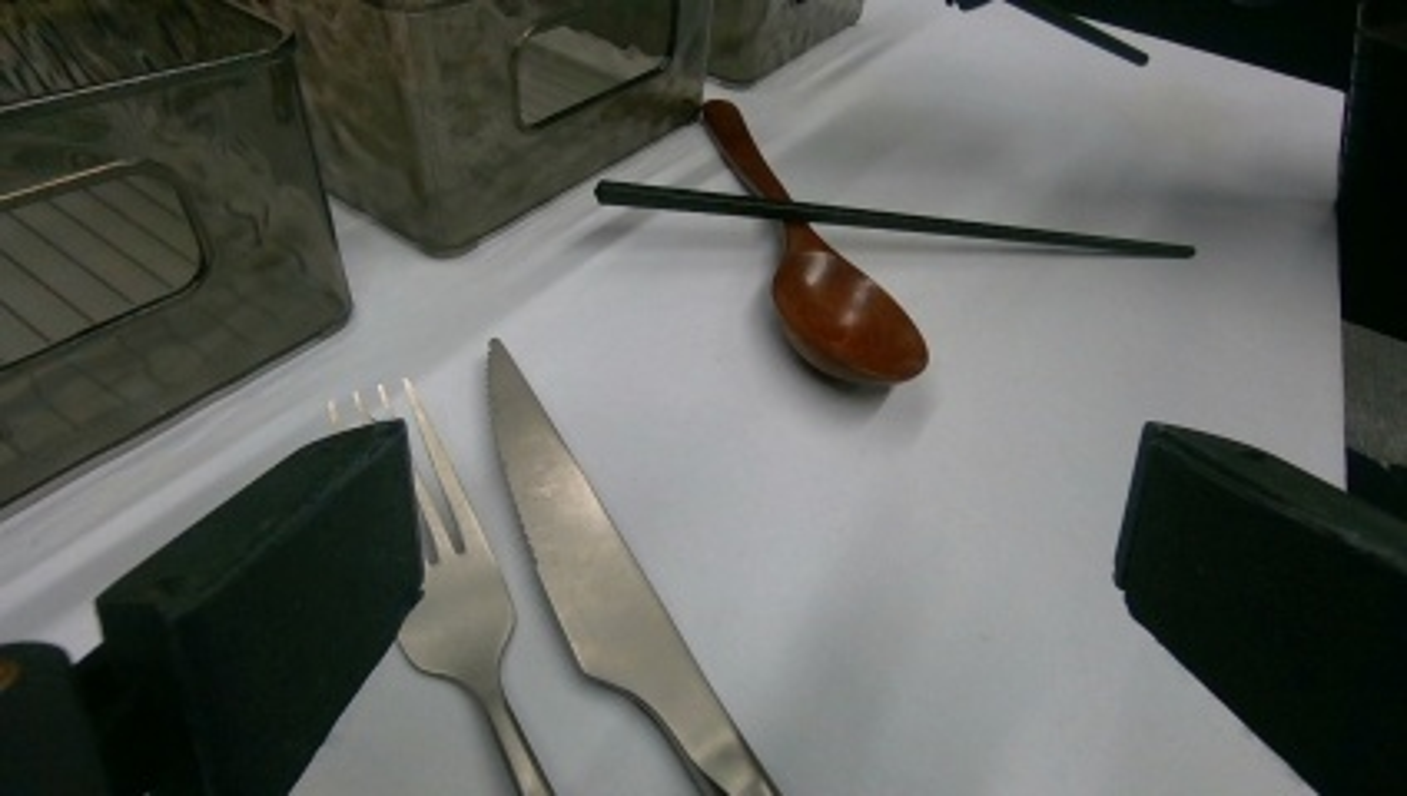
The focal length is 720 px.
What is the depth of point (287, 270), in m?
0.18
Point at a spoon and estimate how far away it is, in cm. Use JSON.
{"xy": [851, 333], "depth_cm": 20.7}
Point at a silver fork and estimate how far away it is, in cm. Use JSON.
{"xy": [456, 628], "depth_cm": 14.8}
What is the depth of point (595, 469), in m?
0.18
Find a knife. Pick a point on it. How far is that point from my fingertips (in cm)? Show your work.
Where the fingertips would meet: at (765, 446), depth ≈ 11.4 cm
Knife: at (632, 655), depth ≈ 14.7 cm
Ahead = object depth − fingertip depth = 14.7 − 11.4 = 3.3 cm
Right of the fingertips ≈ -2.4 cm
Down from the fingertips ≈ 4.5 cm
Distance = √(ahead² + right² + down²) = √(3.3² + (-2.4)² + 4.5²) = 6.1 cm
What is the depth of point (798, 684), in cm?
15.1
